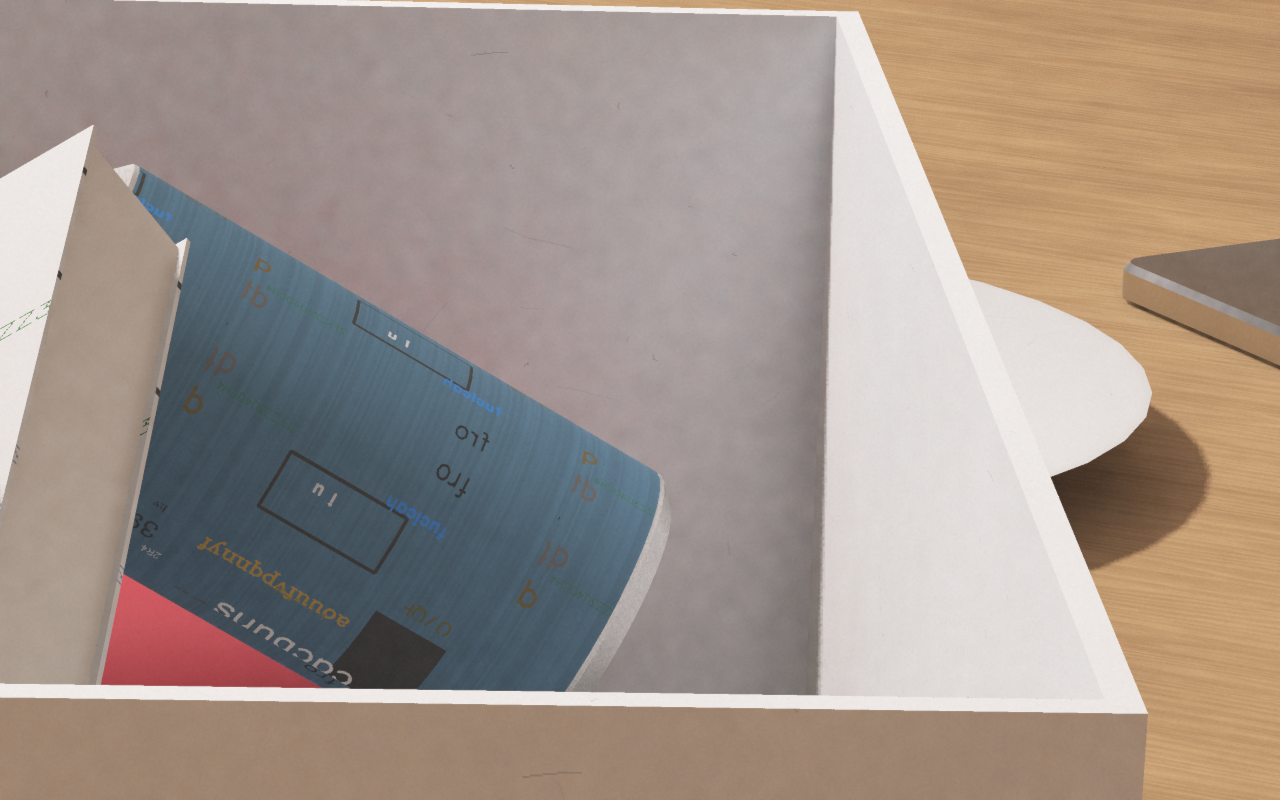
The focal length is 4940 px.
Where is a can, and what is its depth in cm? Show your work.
Position in the image: (374, 488)
Opposite edges: (232, 636), (413, 328)
Size in the image = sqrt((413 - 232)^2 + (636 - 328)^2) = 357 px
True size: about 6.5 cm
Distance from the camera = focal length * true size / size in the image = 4940 * 6.5 / 357 = 89.9 cm
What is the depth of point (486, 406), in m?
0.90
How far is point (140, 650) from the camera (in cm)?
95.2
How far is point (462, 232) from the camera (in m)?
1.01
